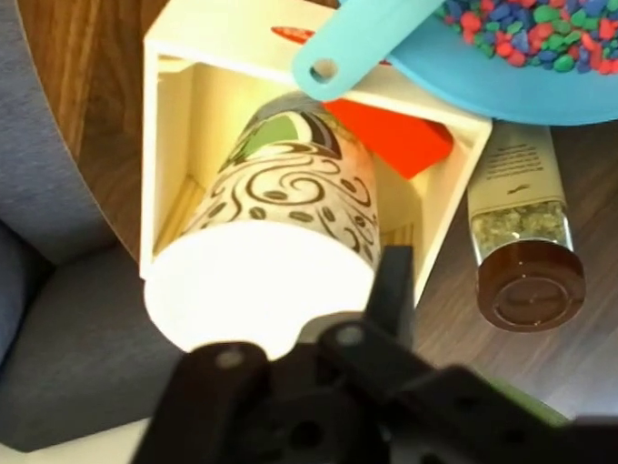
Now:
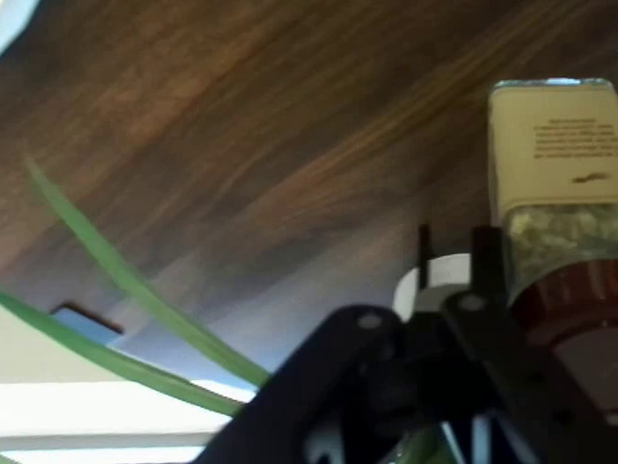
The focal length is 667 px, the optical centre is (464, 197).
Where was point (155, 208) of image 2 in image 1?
[532, 353]
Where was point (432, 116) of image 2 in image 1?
out of view
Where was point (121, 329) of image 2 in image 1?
hidden
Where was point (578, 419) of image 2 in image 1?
on the gripper
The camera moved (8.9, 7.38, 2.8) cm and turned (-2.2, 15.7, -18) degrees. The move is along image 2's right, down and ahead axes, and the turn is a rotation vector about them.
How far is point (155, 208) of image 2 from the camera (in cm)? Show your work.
In image 1: (532, 353)
Lens distortion: small
Without the rotation = (532, 353) rotated by (2.2, -15.7, 18) degrees = (302, 314)
Disparity in x = 302 − 155 = 147 px
Pixels from centre = 302 − 464 = -162 px
Depth = (focal length × move right − pixels from centre × move ahead) / disparity = (667 × 8.9 − (-162) × 2.8) / 147 = (5936.3 − (-453.6)) / 147 = 6389.9 / 147 = 43.5 cm
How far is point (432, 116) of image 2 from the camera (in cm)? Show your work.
In image 1: out of view, so can't triangulate
Estimated depth ≈ 39.1 cm
